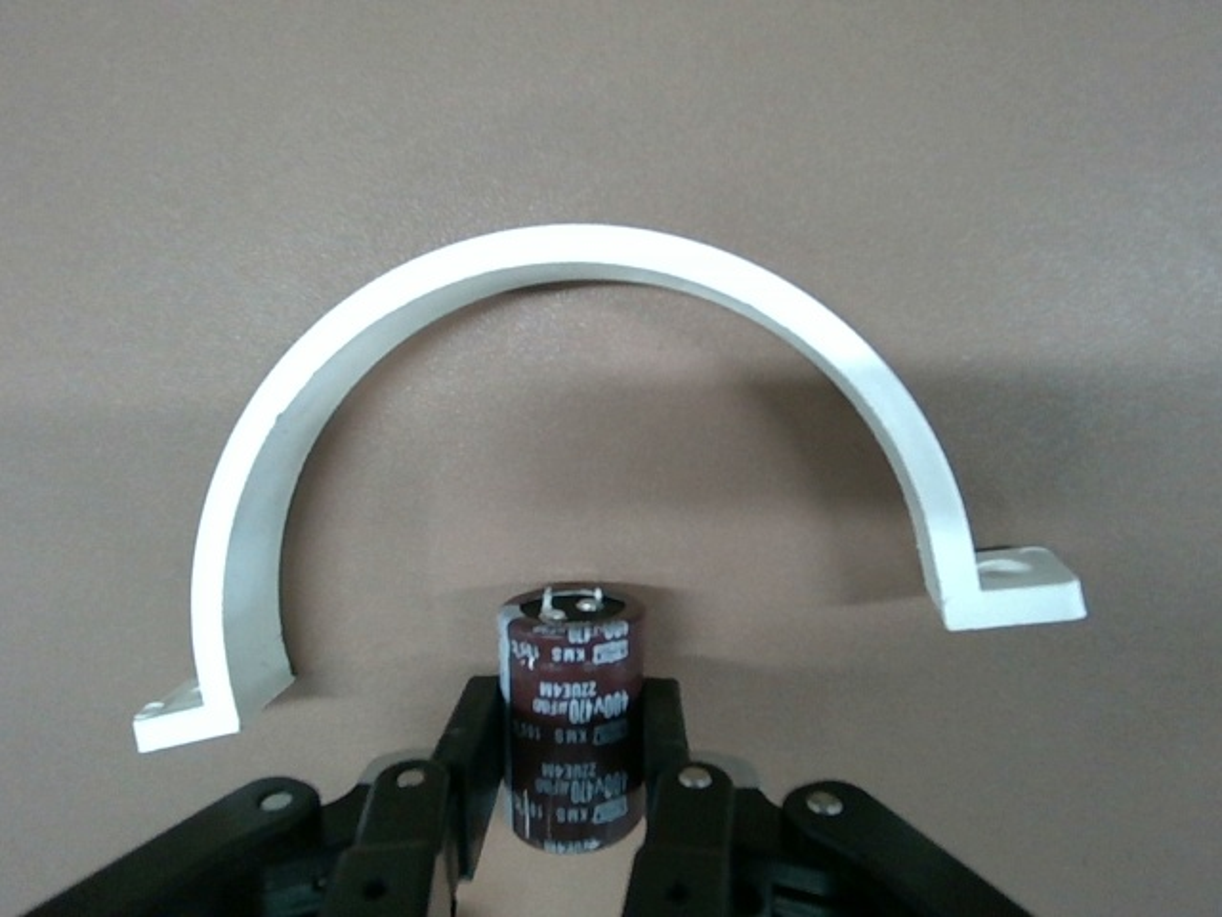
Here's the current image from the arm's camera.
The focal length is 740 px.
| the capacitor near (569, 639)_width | 1.0 inches |
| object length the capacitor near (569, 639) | 2.0 inches |
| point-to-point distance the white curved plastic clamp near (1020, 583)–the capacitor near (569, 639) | 3.4 inches |
